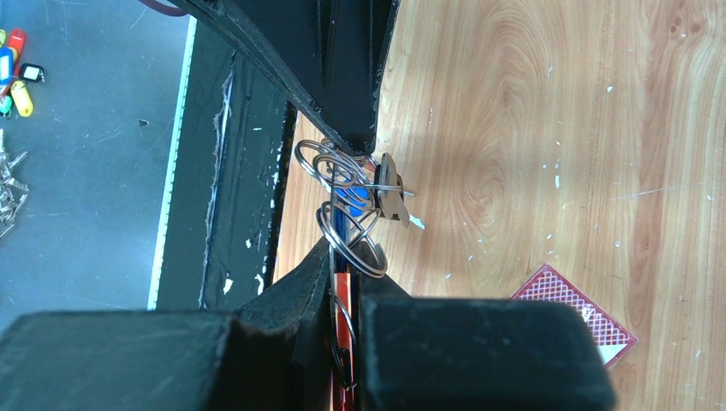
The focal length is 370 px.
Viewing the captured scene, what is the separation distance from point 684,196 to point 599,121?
68 millimetres

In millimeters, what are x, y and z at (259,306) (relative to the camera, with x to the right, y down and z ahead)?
(-22, 23, 81)

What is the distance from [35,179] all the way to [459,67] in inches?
19.63

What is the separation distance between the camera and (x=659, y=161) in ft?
0.77

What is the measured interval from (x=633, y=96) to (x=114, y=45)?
0.50 metres

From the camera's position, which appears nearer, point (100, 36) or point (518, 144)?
point (518, 144)

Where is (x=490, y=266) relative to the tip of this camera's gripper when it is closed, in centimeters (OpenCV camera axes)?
(10.0, 2.7, 11.3)

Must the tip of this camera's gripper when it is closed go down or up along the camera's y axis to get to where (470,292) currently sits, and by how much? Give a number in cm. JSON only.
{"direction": "down", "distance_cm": 4.6}

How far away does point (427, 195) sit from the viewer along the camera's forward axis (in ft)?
0.92

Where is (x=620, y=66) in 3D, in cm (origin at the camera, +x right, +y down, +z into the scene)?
(17.6, -9.2, 24.5)

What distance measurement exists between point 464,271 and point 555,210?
0.07 metres

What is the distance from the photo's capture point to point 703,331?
0.22 m

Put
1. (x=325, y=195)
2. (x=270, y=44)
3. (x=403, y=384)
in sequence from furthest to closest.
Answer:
(x=325, y=195) > (x=270, y=44) > (x=403, y=384)

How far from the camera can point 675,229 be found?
22.7cm

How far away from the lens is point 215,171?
346 mm

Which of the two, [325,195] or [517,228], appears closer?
[517,228]

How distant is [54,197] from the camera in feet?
1.39

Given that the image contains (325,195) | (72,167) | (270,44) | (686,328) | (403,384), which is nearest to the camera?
(403,384)

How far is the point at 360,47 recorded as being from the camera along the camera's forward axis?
0.13m

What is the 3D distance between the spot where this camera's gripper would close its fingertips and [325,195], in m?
0.16

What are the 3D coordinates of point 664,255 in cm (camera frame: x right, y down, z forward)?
(19.2, 3.3, 22.8)

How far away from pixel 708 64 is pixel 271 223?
0.33 metres

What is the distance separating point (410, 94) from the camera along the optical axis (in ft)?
0.96

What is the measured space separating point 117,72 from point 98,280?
230 millimetres

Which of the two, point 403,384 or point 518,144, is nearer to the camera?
point 403,384

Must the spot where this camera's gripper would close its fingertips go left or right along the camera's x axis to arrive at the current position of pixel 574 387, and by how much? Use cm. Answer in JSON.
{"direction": "right", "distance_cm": 2.3}

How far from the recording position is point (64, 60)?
0.44 meters
